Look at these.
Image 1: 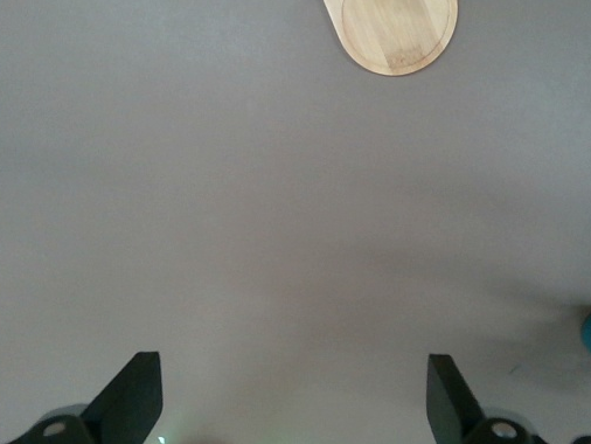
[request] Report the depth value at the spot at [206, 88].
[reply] 21.6 in.
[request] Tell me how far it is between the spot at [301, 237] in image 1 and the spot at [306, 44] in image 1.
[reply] 9.3 in.
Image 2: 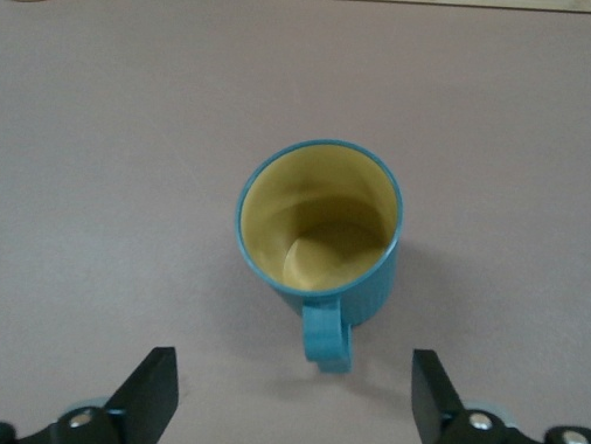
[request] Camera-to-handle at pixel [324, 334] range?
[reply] 8.2 in.
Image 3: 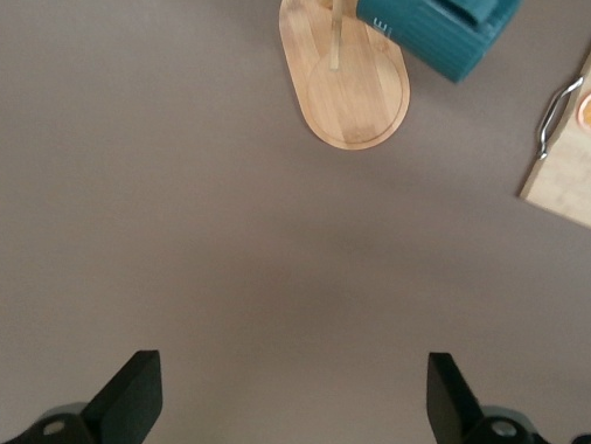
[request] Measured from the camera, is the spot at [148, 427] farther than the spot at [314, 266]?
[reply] No.
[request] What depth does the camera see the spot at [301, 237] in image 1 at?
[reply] 23.1 in.
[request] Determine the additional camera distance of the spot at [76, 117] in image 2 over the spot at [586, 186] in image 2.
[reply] 4.3 in.
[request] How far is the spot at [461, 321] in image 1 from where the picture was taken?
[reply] 23.5 in.
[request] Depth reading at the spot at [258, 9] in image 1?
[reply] 20.4 in.
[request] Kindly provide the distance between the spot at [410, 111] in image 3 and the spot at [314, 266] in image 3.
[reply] 9.5 in.
